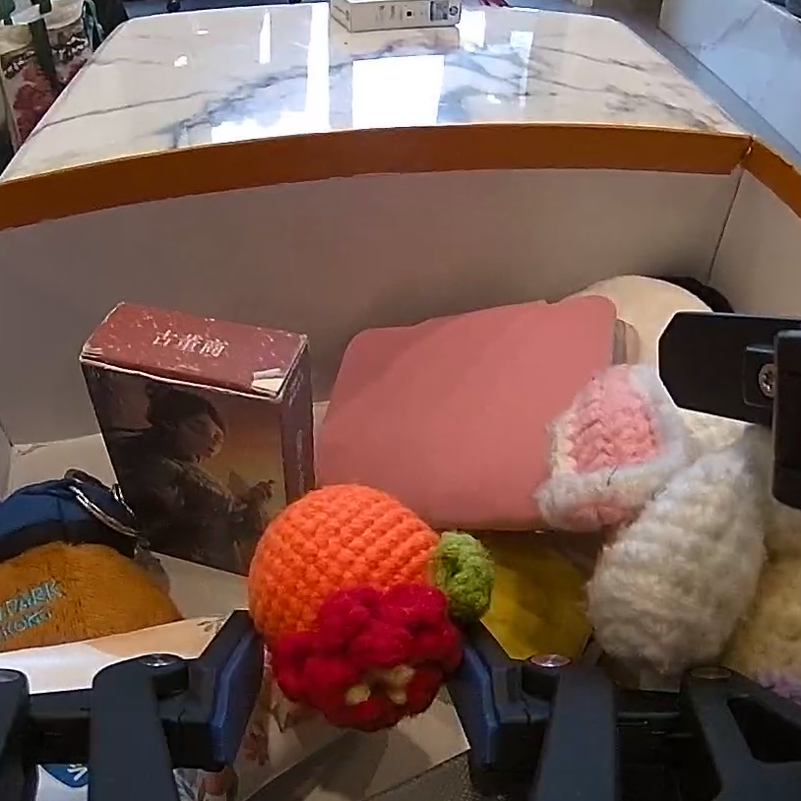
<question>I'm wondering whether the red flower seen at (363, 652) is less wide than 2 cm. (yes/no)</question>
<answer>no</answer>
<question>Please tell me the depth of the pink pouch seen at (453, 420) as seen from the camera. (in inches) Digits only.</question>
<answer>8.3</answer>
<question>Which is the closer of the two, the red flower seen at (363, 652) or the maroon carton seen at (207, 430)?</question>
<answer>red flower</answer>
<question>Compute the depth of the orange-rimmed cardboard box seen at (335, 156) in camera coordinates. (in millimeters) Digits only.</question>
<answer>202</answer>
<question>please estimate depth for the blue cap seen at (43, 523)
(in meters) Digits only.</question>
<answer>0.178</answer>
